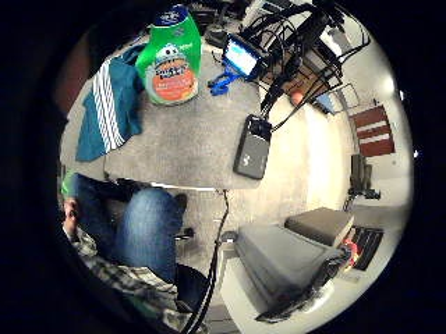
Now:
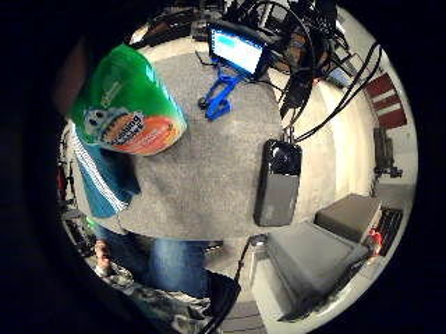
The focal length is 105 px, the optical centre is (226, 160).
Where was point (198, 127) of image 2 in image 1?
[203, 97]
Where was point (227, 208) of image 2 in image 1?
[213, 156]
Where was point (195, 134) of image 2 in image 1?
[200, 101]
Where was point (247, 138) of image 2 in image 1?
[235, 112]
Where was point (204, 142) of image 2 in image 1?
[205, 107]
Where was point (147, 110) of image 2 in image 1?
[191, 65]
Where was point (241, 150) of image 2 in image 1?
[230, 119]
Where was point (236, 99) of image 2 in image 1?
[233, 88]
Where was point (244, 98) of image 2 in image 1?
[238, 88]
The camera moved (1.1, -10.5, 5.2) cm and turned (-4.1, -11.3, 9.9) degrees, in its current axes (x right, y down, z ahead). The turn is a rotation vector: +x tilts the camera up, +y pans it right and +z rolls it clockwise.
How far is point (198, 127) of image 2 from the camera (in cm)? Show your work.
Match in image 1: (203, 97)
Lens distortion: too large to triangulate
Estimated depth ≈ 17.6 cm
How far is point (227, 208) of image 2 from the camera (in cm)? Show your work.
Match in image 1: (213, 156)
Lens distortion: small
With the camera's turn undone = (213, 156) rotated by (4.1, 11.3, -9.9) degrees = (233, 149)
Disparity in y = 149 − 208 = -59 px
Pixels from centre = 149 − 160 = -11 px
Depth = (focal length × move down − pixels from centre × move ahead) ÷ disparity = (105 × (-10.5) − (-11) × 5.2) ÷ (-59) = (-1102.5 − (-57.2)) ÷ (-59) = -1045.3 ÷ (-59) = 17.7 cm
